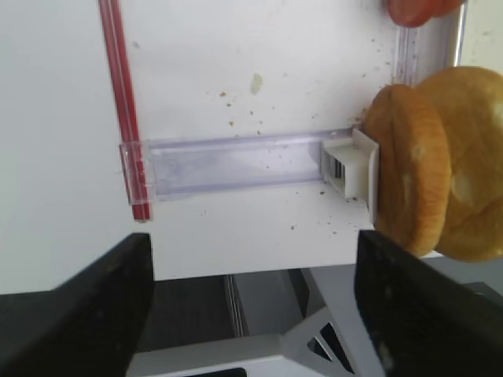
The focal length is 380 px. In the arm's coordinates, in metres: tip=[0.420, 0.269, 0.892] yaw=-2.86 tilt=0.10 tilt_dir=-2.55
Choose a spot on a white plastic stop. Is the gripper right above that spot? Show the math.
White plastic stop: pixel (350, 168)
Spot straight below the gripper: (231, 148)
Gap right in the image: about 0.060 m
Gap up in the image: about -0.001 m
Image right, in the arm's axes = (cos(yaw), sin(yaw)) = (cos(-2.86), sin(-2.86)) = (-0.961, -0.278)
Image up, in the arm's axes = (-sin(yaw), cos(yaw)) = (0.278, -0.961)
Move = gap right * image right + gap up * image up = 0.060 * (-0.961, -0.278) + (-0.001) * (0.278, -0.961) = (-0.058, -0.016) m
Target = tip + move = (0.420, 0.269) + (-0.058, -0.016) = (0.362, 0.253) m
Distance to move = sqrt((-0.058)^2 + (-0.016)^2) = 0.060 m
Lined up (within 0.02 m)? 0.060 >= 0.02, so no
